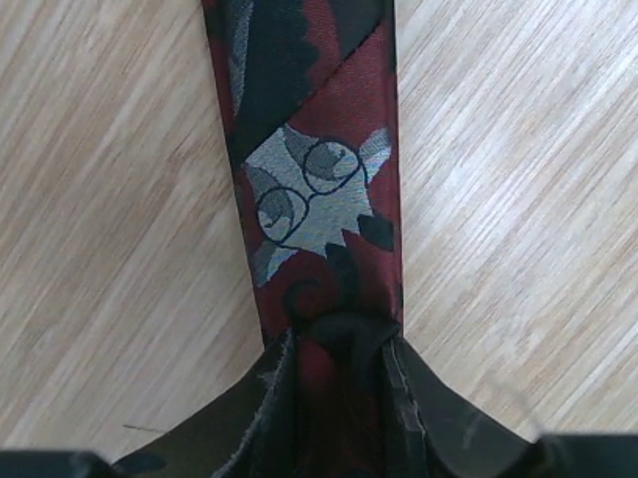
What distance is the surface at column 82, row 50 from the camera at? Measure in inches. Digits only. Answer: 5
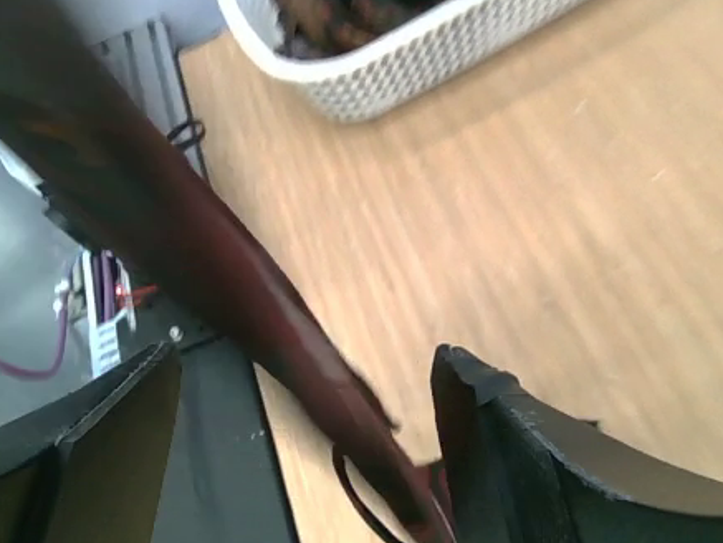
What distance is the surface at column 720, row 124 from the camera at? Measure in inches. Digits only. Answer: 18
